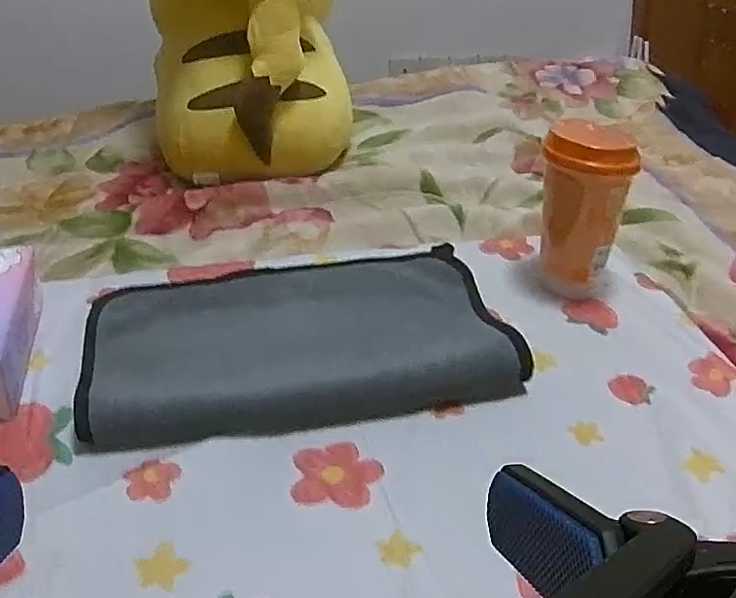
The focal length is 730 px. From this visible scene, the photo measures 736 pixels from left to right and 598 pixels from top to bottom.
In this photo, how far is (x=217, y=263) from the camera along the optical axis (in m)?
0.67

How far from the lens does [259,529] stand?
1.236ft

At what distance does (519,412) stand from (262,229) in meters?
0.35

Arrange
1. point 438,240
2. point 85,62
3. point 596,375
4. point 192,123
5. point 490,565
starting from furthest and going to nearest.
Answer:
point 85,62 > point 192,123 > point 438,240 > point 596,375 > point 490,565

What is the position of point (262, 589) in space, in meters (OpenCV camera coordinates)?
(-0.050, 0.147, 0.343)

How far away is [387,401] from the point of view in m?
0.46

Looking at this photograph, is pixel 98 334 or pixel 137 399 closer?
pixel 137 399

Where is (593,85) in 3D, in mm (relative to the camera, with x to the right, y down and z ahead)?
(379, -348, 1121)

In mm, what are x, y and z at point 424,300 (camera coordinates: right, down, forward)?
(44, 1, 560)

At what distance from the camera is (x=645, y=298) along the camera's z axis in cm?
60.0

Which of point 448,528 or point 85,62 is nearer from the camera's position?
point 448,528

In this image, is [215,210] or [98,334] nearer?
[98,334]

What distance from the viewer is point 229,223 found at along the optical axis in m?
0.73

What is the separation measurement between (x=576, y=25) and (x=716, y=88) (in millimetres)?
463

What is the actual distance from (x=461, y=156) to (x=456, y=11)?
111.0 cm

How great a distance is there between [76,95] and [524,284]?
1.44m

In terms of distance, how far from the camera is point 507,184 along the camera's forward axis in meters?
0.83

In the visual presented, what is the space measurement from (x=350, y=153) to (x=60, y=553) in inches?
25.98

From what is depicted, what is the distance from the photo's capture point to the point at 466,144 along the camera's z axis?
3.027 feet

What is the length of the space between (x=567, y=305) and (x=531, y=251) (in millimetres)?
95

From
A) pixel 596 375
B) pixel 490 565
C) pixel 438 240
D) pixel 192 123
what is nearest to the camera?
pixel 490 565

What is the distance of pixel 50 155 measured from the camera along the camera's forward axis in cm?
90.1

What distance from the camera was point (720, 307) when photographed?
2.013 feet
